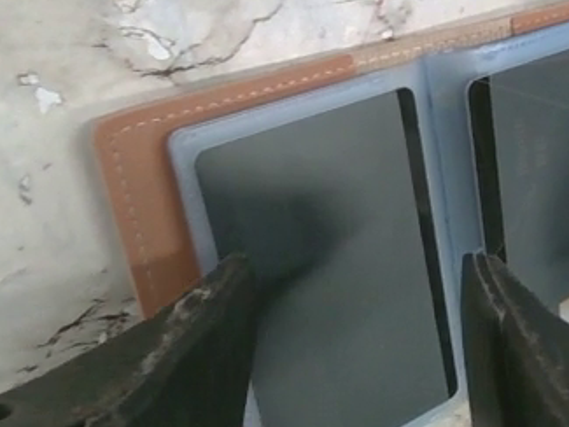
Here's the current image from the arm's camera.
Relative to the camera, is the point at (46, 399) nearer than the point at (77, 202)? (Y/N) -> Y
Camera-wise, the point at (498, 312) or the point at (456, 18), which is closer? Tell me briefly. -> The point at (498, 312) is closest.
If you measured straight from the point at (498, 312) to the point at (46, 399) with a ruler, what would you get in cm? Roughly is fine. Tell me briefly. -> Around 6 centimeters.
